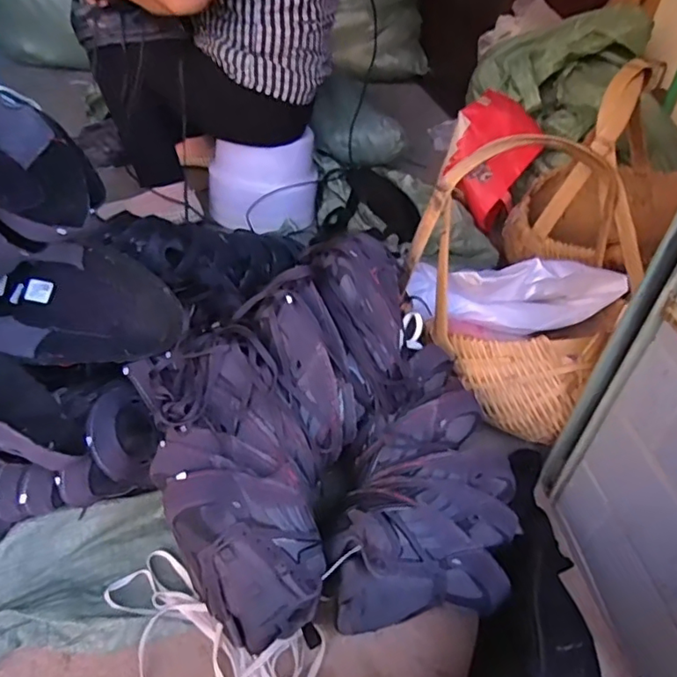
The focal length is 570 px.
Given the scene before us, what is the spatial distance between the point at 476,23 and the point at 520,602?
2017mm

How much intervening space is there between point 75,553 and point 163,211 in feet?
2.567

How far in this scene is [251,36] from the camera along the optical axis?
105.8cm

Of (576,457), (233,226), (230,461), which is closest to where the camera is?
(230,461)

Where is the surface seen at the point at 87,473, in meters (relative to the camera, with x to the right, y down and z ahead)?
(-0.280, 0.150, 0.636)

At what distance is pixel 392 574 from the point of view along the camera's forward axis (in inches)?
24.05

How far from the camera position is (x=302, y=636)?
64.6cm

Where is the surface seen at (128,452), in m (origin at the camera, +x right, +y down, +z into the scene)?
(-0.237, 0.129, 0.646)

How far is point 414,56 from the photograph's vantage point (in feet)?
7.856

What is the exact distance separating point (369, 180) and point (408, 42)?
129.1 centimetres

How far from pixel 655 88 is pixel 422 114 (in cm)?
72.8

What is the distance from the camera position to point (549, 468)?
0.848 metres

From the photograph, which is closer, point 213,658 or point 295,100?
point 213,658

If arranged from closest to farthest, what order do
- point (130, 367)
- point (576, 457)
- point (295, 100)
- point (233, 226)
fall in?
point (130, 367) < point (576, 457) < point (295, 100) < point (233, 226)

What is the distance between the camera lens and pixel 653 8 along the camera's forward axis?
1.687m

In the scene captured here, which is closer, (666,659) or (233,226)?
(666,659)

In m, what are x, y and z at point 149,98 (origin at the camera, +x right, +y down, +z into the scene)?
(-0.384, -0.488, 1.158)

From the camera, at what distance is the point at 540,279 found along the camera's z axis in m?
0.892

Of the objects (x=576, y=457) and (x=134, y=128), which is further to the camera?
(x=134, y=128)

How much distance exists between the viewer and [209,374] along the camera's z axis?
0.586m

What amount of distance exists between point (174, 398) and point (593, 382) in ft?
1.791

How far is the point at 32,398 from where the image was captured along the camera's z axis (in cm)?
64.2

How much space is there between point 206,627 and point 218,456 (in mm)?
212
